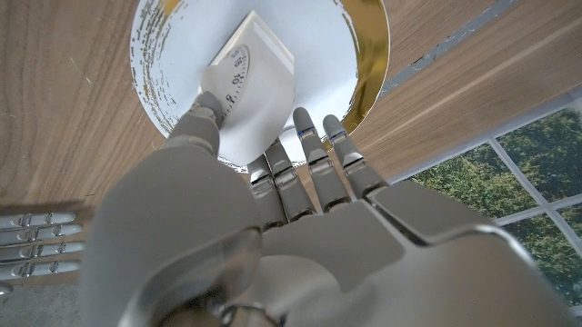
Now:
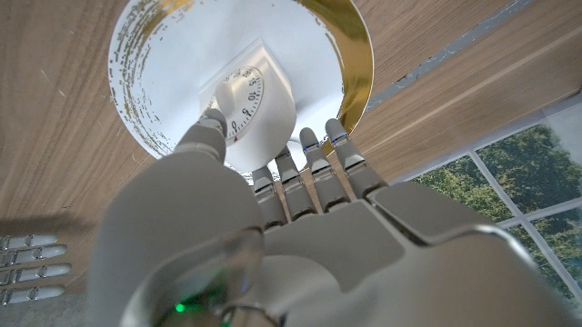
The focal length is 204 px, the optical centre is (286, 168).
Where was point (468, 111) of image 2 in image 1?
[489, 94]
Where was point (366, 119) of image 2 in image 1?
[380, 104]
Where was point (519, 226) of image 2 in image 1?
[544, 215]
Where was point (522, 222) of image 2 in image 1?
[547, 210]
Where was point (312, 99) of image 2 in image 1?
[326, 83]
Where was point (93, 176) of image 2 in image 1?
[115, 164]
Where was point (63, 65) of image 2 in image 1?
[90, 52]
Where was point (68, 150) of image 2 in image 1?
[93, 137]
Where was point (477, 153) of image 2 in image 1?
[498, 140]
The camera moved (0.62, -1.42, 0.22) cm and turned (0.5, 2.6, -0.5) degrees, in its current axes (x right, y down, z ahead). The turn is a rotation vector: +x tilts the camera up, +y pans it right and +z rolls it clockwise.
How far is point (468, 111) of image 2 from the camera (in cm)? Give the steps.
In image 1: (489, 94)
Lens distortion: small, but non-square pixels can throw off triangulation
Estimated depth ≈ 32.4 cm
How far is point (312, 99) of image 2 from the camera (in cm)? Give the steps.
In image 1: (326, 83)
Lens distortion: small, but non-square pixels can throw off triangulation
Estimated depth ≈ 23.7 cm
